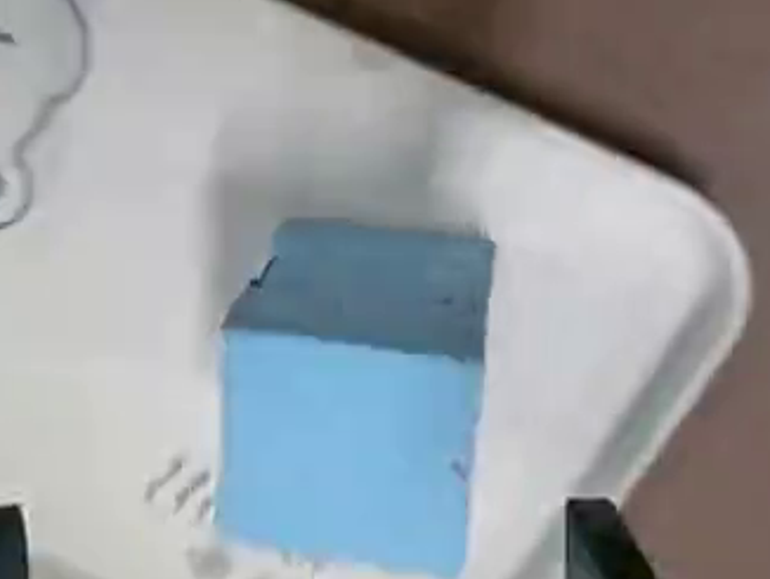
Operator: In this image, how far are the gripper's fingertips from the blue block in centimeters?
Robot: about 6 cm
